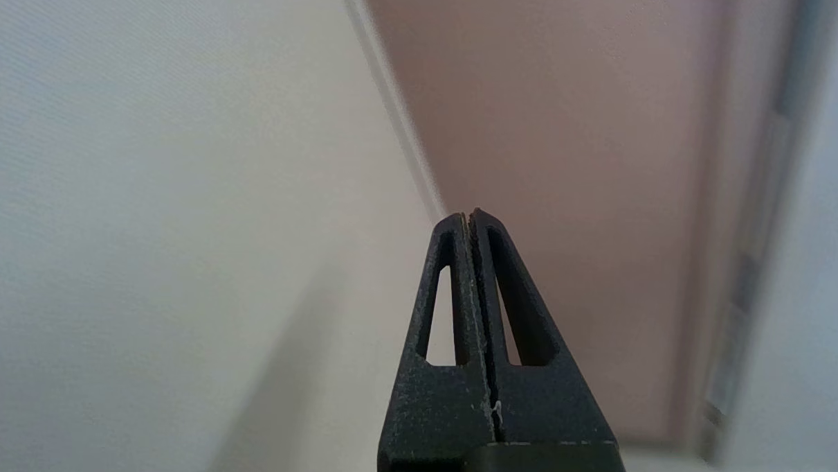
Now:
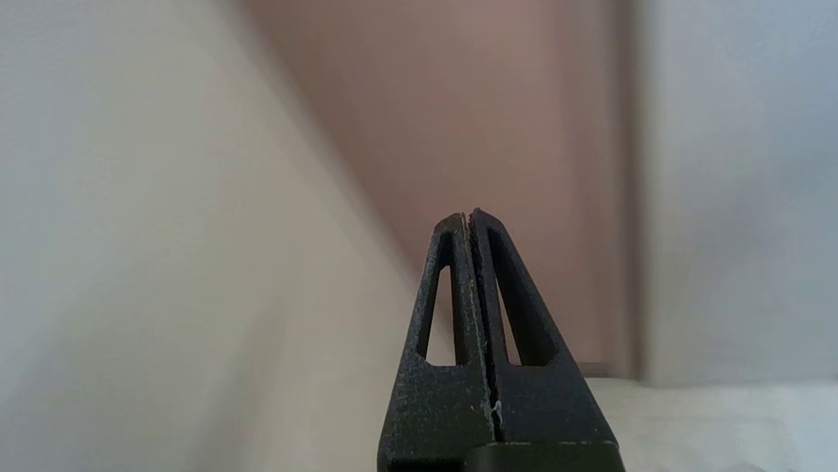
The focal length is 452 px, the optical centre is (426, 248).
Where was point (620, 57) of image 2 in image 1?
[744, 111]
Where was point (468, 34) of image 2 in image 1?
[579, 81]
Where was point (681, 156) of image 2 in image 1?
[797, 216]
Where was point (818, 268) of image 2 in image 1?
out of view
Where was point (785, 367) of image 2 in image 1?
out of view
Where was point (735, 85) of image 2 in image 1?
out of view
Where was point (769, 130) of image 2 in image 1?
out of view
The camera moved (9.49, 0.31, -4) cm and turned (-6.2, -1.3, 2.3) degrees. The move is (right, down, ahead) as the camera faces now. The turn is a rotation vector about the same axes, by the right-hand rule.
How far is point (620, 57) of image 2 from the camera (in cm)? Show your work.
In image 1: (744, 111)
Lens distortion: small
Corrected for the turn = (744, 111) rotated by (6.2, 1.3, -2.3) degrees = (766, 39)
Shift in x = 766 − 620 = 146 px
Pixels from centre = 766 − 426 = 340 px
Depth = (focal length × move right − pixels from centre × move ahead) ÷ shift = (452 × 9.49 − 340 × (-4)) ÷ 146 = (4289.48 − (-1360)) ÷ 146 = 5649.48 ÷ 146 = 38.7 cm
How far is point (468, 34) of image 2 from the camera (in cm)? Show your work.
In image 1: (579, 81)
Lens distortion: small
Corrected for the turn = (579, 81) rotated by (6.2, 1.3, -2.3) degrees = (590, 15)
Shift in x = 590 − 468 = 122 px
Pixels from centre = 590 − 426 = 164 px
Depth = (focal length × move right − pixels from centre × move ahead) ÷ shift = (452 × 9.49 − 164 × (-4)) ÷ 122 = (4289.48 − (-656)) ÷ 122 = 4945.48 ÷ 122 = 40.5 cm
